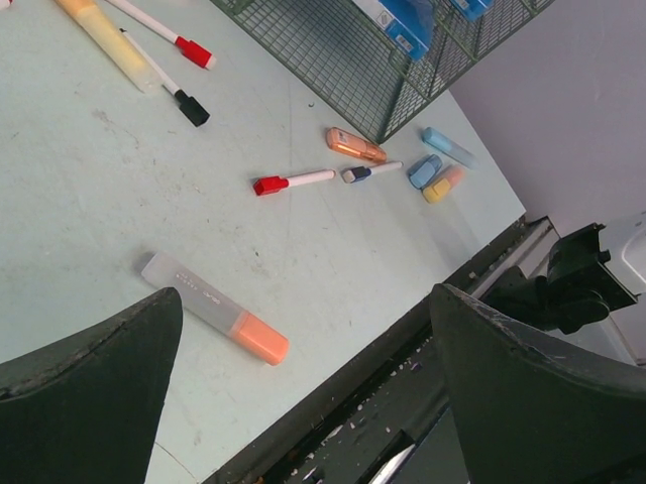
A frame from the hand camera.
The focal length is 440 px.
left or right from the gripper to the orange highlighter @ <206, 301>:
Left
end effector approach offset of the red-capped marker @ <268, 186>:
0.206 m
the orange highlighter @ <206, 301> observed depth:
0.305 m
fingertips → the yellow highlighter @ <105, 30>:
0.324 m
